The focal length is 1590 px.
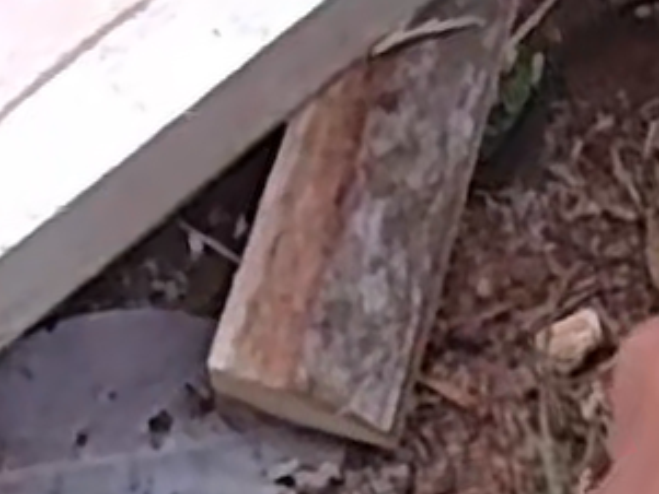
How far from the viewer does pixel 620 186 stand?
51.9cm

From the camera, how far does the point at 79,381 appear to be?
487 mm

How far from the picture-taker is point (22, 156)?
427 millimetres

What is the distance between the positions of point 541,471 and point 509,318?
4.8 cm

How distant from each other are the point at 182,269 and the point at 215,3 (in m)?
0.105

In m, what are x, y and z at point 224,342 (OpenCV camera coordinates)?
(-0.031, 0.028, 0.466)

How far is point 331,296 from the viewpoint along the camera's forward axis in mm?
474

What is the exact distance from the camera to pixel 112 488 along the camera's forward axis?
0.483m

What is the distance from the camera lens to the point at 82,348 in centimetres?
48.6

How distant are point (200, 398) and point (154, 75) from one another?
0.367 ft

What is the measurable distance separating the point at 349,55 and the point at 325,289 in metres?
0.071

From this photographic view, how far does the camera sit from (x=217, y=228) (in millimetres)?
515

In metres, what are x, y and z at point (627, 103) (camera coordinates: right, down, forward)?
(0.099, -0.048, 0.528)

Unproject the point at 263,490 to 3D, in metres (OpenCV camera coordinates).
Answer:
(-0.020, 0.073, 0.485)

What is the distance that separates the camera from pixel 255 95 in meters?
0.452

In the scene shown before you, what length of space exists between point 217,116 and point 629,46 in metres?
0.162

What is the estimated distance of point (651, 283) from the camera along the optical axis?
0.505 meters

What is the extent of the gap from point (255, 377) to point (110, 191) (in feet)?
0.238
